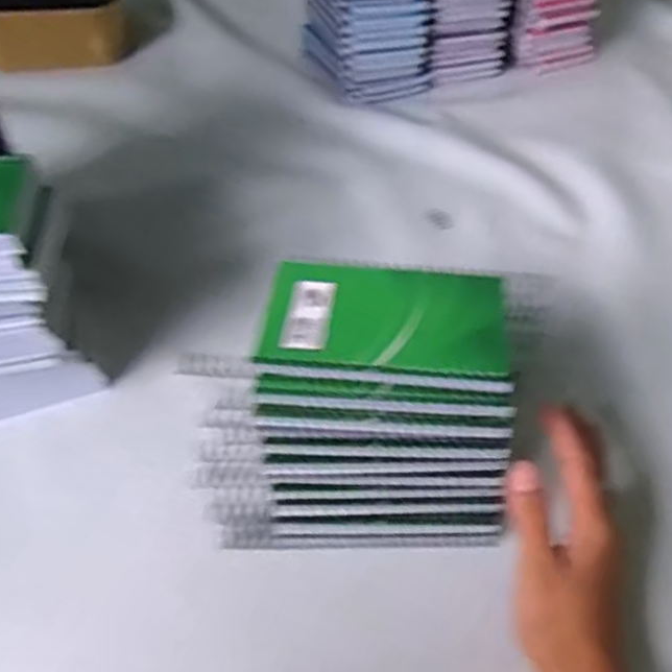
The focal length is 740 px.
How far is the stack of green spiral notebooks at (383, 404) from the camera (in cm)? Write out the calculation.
Opposite edges: (178, 363), (530, 361)
Real span ≈ 20.3 cm
Span in the image = sqrt((530 - 178)^2 + (363 - 361)^2) = 352 px
Distance = focal length * real span / span in the image = 740 * 20.3 / 352 = 42.7 cm
